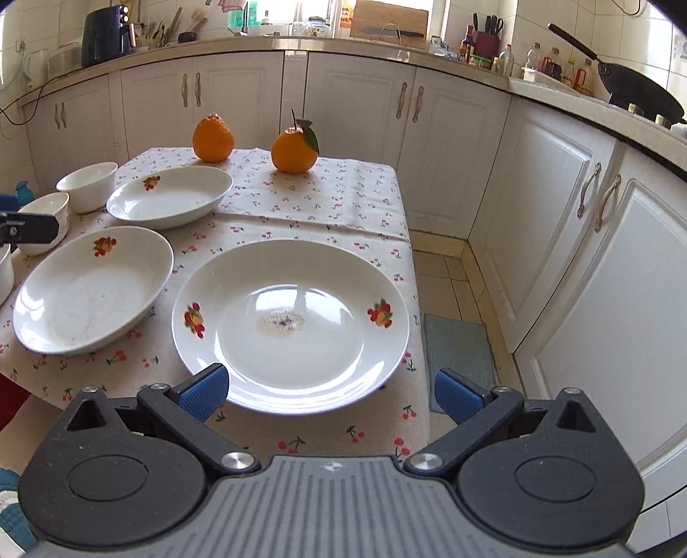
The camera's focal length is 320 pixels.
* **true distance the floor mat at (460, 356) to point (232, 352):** 89.0 centimetres
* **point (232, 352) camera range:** 23.3 centimetres
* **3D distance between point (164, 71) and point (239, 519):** 144.2 centimetres
